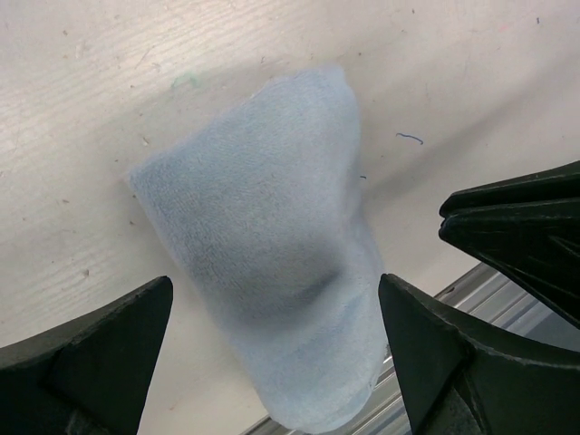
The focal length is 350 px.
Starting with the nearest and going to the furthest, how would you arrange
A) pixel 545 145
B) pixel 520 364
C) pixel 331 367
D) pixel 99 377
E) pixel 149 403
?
pixel 520 364, pixel 99 377, pixel 331 367, pixel 149 403, pixel 545 145

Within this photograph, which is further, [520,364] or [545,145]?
[545,145]

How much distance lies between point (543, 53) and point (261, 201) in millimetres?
265

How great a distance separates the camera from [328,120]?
154 mm

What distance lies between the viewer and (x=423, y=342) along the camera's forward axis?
0.100 metres

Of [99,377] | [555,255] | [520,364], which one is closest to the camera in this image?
[520,364]

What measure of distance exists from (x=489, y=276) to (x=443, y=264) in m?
0.058

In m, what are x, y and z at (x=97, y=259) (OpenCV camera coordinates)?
(-0.107, 0.021, 0.190)

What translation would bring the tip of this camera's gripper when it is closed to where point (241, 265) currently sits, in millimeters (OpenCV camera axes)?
(-16, -4, 7)

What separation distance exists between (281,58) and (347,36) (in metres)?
0.044

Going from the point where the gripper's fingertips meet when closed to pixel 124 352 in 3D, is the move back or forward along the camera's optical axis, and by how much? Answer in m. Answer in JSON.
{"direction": "back", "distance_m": 0.045}

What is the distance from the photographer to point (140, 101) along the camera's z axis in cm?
17.7

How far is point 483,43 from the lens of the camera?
245 mm

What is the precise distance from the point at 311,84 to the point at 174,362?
0.184 meters

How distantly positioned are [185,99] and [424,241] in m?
0.198

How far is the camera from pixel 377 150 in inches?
9.31

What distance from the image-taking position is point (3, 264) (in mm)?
174

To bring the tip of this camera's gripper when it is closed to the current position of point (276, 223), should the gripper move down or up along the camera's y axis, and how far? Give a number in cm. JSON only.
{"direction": "up", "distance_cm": 2.3}

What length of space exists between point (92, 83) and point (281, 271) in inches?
5.02

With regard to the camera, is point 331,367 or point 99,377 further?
point 331,367

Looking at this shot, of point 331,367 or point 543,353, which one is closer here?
point 543,353

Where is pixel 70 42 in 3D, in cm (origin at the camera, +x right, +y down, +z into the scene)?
(-10.4, -8.2, 16.1)

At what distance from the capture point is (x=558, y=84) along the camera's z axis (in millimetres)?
283

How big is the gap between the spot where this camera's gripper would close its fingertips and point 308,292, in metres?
0.027

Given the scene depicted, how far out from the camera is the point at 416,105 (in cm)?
23.8

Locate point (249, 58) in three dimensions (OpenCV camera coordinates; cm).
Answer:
(-2.5, -8.8, 19.1)

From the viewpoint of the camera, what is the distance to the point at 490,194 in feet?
0.465
